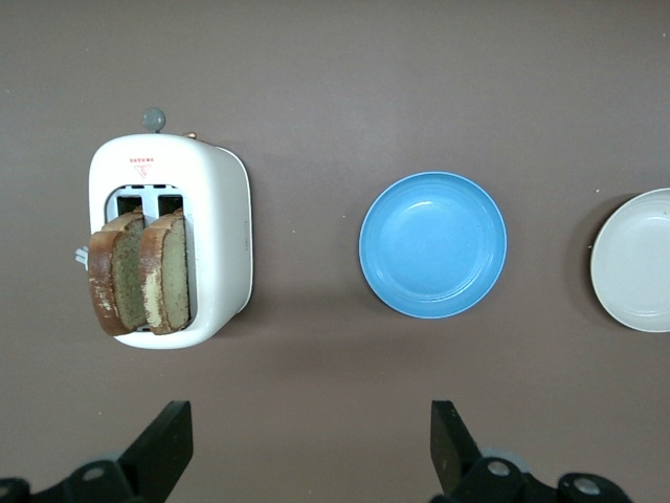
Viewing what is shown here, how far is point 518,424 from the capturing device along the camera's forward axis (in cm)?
60.4

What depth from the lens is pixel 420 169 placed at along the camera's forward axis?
1.823 feet

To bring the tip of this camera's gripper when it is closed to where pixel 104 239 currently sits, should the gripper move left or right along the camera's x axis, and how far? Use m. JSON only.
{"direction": "left", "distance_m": 0.191}

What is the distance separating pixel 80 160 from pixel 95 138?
0.125 ft

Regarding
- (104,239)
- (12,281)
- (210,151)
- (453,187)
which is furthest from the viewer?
(12,281)

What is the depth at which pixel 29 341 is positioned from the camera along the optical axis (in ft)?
1.943

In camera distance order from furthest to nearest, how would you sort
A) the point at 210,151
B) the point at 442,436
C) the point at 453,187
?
1. the point at 453,187
2. the point at 210,151
3. the point at 442,436

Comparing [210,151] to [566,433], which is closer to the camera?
[210,151]

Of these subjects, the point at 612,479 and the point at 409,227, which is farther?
the point at 612,479

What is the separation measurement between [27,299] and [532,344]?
2.415ft

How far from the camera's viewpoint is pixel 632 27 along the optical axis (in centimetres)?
52.9

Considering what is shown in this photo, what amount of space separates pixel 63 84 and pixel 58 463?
0.559 m

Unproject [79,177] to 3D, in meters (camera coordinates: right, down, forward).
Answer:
(-0.361, -0.109, 0.560)

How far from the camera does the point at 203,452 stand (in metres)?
0.615

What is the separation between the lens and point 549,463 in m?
0.612

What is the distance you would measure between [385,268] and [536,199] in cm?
23.0

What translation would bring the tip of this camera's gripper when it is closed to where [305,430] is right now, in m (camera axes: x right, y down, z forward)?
(-0.040, 0.199, 0.444)

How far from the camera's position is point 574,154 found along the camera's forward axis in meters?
0.551

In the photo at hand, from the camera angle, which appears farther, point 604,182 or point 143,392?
point 143,392

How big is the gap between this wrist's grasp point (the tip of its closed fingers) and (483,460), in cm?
7.4

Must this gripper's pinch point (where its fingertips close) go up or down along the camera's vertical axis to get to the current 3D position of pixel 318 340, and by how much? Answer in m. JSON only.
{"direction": "down", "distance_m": 0.059}

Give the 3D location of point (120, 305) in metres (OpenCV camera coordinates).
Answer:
(-0.195, 0.044, 0.361)

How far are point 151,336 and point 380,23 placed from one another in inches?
18.75

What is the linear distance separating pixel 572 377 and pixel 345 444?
35.0cm

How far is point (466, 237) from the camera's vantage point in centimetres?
56.0

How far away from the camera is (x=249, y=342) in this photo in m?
0.591

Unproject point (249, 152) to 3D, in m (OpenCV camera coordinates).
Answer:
(-0.121, -0.142, 0.554)
